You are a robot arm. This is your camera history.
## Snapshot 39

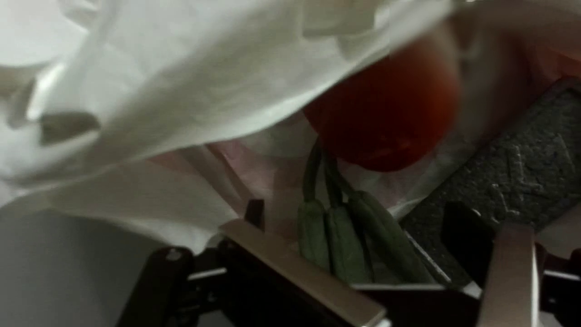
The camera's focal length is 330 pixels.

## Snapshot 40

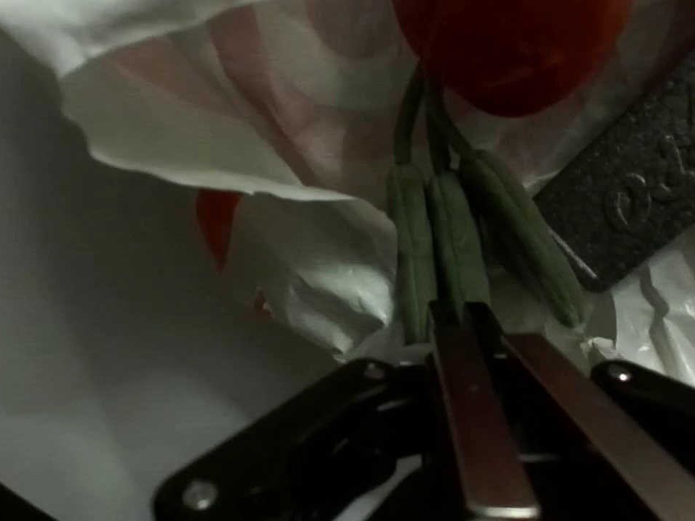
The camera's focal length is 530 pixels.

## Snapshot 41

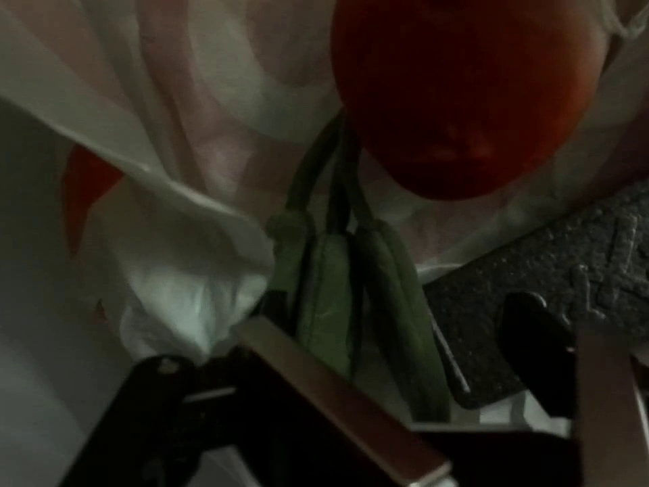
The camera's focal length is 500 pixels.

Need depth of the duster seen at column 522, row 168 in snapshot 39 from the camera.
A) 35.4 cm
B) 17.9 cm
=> B)
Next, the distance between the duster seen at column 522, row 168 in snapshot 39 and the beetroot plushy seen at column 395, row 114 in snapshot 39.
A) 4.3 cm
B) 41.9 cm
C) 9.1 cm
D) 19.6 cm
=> C)
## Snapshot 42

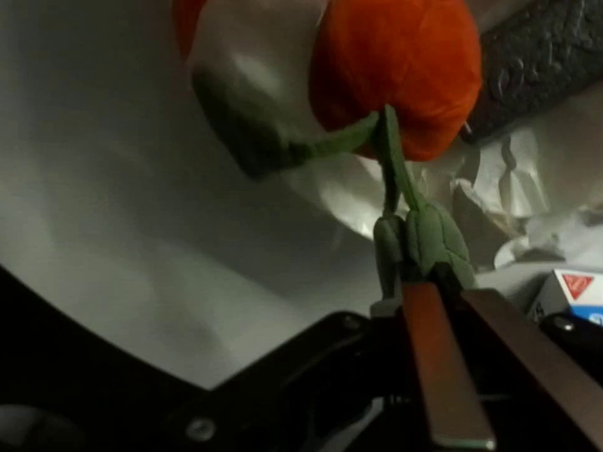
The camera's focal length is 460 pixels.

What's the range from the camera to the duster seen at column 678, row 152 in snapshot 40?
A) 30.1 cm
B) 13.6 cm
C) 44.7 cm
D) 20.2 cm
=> D)
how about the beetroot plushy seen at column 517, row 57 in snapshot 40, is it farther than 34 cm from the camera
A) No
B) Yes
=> A)
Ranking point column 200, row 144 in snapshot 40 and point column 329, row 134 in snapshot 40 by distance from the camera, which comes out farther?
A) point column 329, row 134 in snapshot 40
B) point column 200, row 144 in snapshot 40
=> A)
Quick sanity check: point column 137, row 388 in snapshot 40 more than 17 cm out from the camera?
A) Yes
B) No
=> A)
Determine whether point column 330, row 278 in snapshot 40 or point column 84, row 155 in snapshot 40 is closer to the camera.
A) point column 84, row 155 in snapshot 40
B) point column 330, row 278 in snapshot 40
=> B)
